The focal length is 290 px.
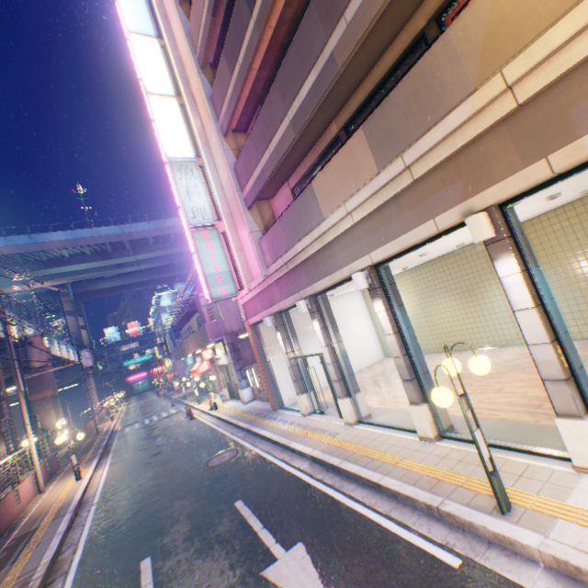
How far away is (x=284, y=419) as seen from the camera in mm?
12062

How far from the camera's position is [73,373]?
5153 cm

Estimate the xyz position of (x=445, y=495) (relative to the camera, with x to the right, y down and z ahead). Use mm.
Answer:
(2504, 3341, 4871)

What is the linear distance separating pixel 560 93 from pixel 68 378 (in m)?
66.0

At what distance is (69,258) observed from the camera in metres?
44.8

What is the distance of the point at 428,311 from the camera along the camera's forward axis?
569 inches

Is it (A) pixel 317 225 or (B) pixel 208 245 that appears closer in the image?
(A) pixel 317 225

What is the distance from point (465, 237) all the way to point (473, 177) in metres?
5.50

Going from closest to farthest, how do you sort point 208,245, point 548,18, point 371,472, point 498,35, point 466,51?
1. point 548,18
2. point 498,35
3. point 466,51
4. point 371,472
5. point 208,245

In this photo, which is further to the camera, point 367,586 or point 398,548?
point 398,548

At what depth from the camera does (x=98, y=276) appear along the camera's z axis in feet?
171

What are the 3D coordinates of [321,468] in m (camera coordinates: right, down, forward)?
(0.70, 4.46, 7.54)

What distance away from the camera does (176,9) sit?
40.2 feet

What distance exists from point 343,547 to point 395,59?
9.63 metres

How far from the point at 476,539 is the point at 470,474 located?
1.21 m

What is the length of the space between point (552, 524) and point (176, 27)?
65.8 feet

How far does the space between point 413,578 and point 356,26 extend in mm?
9074

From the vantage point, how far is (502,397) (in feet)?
25.0

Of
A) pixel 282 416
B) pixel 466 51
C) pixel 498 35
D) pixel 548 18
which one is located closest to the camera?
pixel 548 18

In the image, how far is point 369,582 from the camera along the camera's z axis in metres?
4.04

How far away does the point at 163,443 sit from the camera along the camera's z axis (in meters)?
15.9

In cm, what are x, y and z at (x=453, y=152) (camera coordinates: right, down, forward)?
(260, -231, 479)

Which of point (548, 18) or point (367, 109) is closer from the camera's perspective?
point (548, 18)
